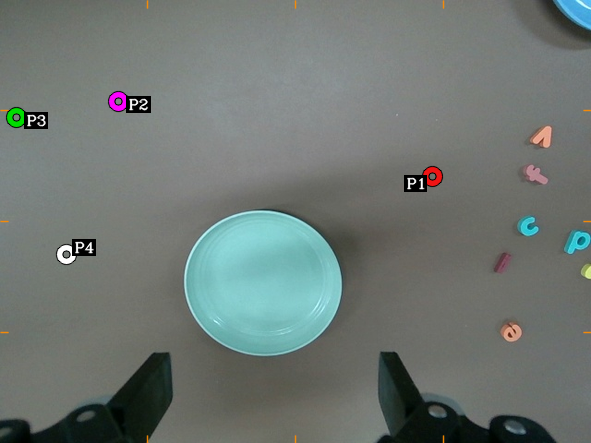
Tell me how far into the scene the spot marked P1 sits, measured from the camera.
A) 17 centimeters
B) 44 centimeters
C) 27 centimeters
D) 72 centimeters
B) 44 centimeters

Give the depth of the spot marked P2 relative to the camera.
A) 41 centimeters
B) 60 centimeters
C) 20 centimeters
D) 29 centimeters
A) 41 centimeters

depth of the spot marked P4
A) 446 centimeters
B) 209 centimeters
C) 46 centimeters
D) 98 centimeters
C) 46 centimeters

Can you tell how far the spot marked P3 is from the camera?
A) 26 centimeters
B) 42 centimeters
B) 42 centimeters

